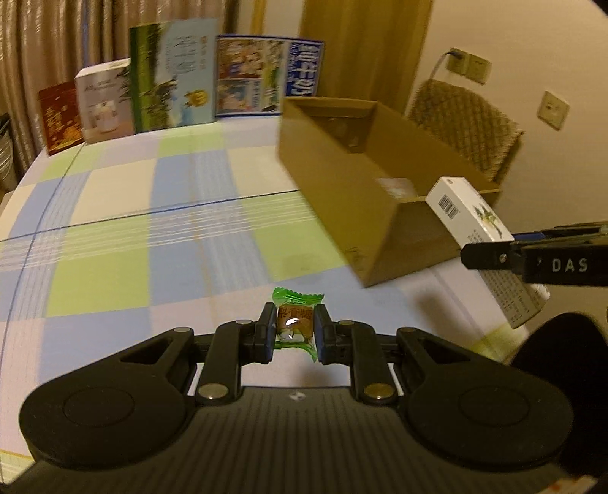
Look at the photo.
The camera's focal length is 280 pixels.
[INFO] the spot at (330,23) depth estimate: 66.5 cm
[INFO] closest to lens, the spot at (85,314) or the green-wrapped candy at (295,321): the green-wrapped candy at (295,321)
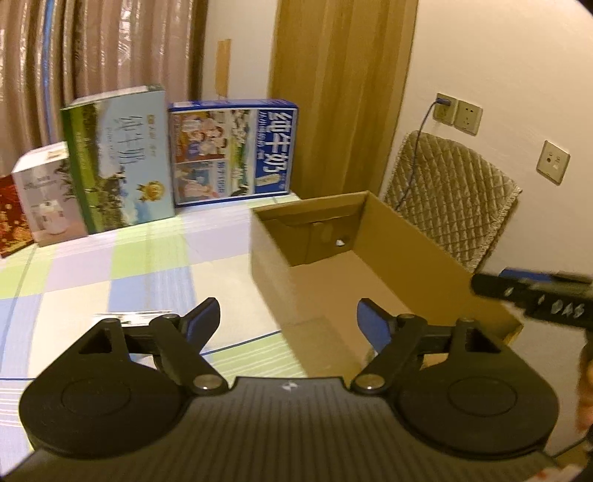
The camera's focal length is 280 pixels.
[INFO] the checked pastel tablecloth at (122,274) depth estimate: 41.1 cm
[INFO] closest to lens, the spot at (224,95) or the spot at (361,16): the spot at (361,16)
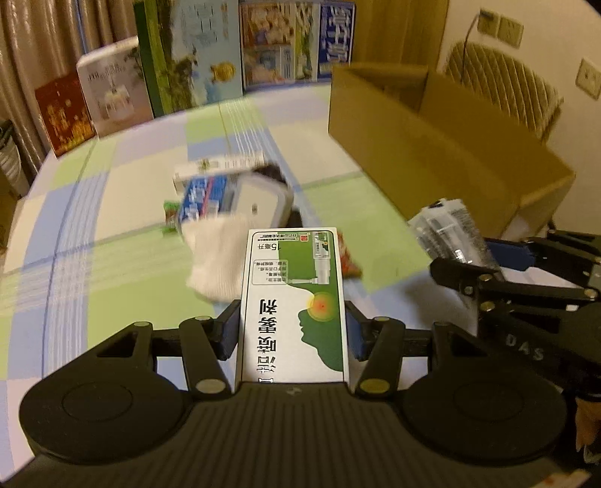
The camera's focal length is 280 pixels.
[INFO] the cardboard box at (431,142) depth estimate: 24.5 cm
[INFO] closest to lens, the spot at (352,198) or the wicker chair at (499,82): the spot at (352,198)
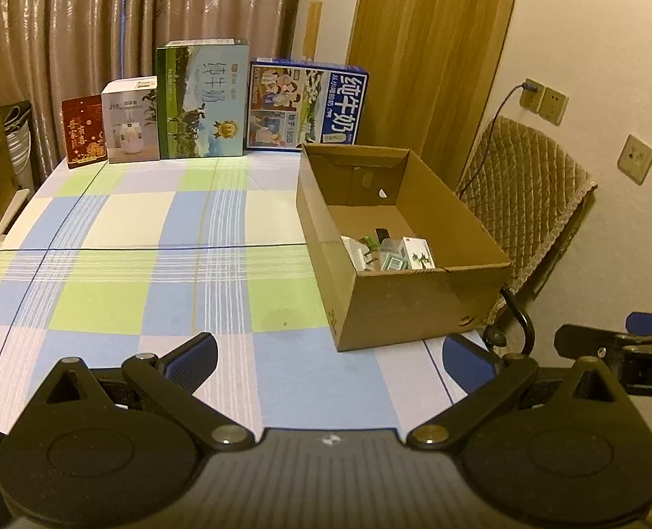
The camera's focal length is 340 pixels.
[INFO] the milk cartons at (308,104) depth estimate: 75.6 cm
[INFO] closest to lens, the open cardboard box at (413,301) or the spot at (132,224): the open cardboard box at (413,301)
